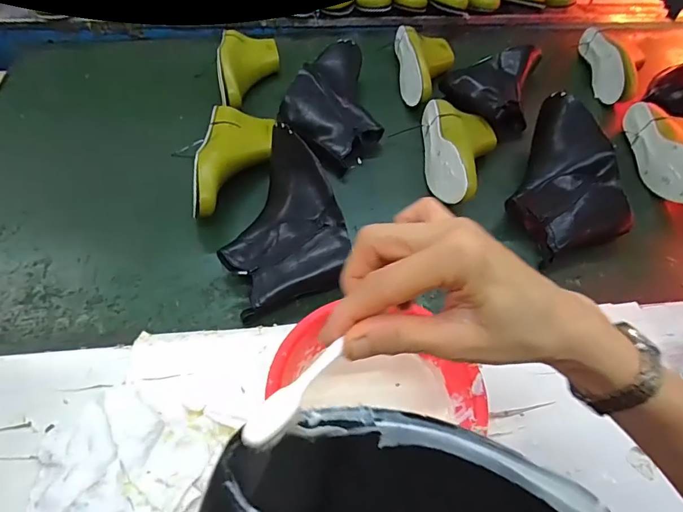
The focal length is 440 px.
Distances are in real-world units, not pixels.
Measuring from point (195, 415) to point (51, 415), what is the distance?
0.142m

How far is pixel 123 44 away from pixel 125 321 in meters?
0.679

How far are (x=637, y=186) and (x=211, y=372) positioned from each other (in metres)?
0.725

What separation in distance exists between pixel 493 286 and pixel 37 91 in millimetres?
967

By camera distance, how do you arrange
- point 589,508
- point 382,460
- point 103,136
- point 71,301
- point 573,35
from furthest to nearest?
1. point 573,35
2. point 103,136
3. point 71,301
4. point 382,460
5. point 589,508

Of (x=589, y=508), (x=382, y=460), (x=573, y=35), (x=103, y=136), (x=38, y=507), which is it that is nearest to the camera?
(x=589, y=508)

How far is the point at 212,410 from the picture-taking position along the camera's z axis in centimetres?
44.4

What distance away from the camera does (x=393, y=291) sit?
0.757 feet

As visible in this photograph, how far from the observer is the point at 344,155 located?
70.1 centimetres

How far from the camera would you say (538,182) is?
650 millimetres

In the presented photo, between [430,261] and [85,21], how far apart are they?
1024 mm

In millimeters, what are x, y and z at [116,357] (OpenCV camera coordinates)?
(-240, 109, 471)

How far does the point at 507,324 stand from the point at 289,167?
442 mm

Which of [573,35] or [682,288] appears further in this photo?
[573,35]

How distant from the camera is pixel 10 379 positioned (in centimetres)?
45.7

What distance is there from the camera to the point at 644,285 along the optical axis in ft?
2.010

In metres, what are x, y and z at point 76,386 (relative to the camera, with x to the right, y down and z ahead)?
(-0.270, 0.133, 0.451)

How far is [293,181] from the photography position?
606 millimetres

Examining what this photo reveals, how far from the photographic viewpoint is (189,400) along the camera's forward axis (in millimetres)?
452

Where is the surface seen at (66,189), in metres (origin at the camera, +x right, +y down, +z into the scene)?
(-0.417, -0.101, 0.672)

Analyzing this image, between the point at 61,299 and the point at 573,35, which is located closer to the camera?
the point at 61,299

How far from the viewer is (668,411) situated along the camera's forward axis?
23.5 centimetres

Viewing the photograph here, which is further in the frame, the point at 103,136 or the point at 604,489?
the point at 103,136
